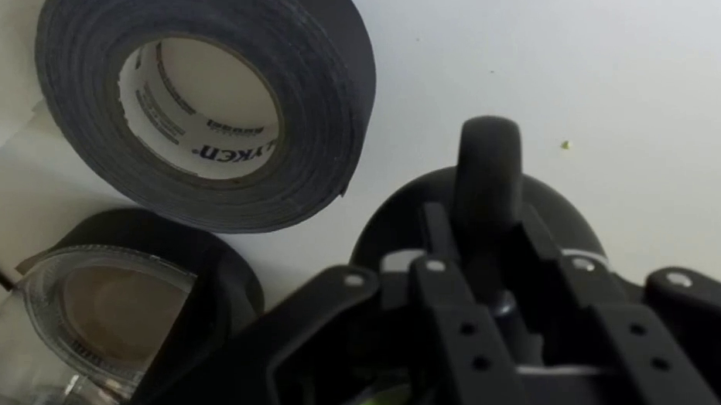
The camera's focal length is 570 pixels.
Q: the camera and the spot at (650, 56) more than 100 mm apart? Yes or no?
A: yes
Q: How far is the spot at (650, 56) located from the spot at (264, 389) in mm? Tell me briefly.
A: Approximately 233 mm.
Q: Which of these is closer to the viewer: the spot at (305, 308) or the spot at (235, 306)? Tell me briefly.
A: The spot at (305, 308).
